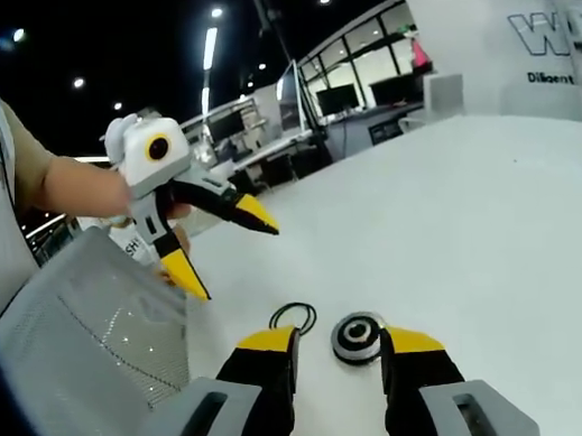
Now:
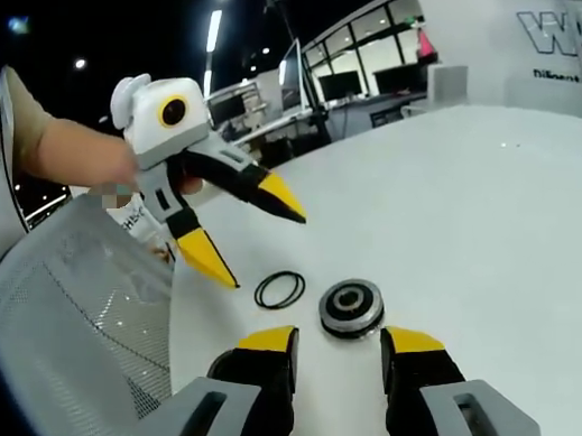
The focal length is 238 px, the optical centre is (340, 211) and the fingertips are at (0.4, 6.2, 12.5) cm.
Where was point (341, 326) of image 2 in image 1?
[352, 355]
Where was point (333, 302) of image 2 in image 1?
[344, 334]
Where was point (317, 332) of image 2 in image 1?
[330, 359]
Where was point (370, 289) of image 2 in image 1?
[376, 321]
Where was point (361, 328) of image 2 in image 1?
[369, 356]
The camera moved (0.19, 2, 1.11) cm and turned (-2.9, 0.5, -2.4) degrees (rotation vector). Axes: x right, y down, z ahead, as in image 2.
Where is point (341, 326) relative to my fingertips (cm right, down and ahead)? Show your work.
Same point in image 1: (352, 355)
Lens distortion: too large to triangulate
Depth: about 13.1 cm
Right of the camera: about 0.1 cm
Down from the camera: about 6.9 cm
From the fingertips = (right, down, depth) - fingertips = (0.1, 6.9, 13.1) - (0.4, 6.2, 12.5) = (-0.3, 0.7, 0.6) cm
Is that point where the fingertips would close? maybe
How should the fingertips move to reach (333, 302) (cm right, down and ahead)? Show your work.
Same point in image 1: (344, 334)
Lens distortion: too large to triangulate
Depth: about 14.5 cm
Right of the camera: about -0.4 cm
Down from the camera: about 5.8 cm
From the fingertips = (right, down, depth) - fingertips = (-0.4, 5.8, 14.5) - (0.4, 6.2, 12.5) = (-0.8, -0.4, 2.0) cm
Is that point where the fingertips would close? no
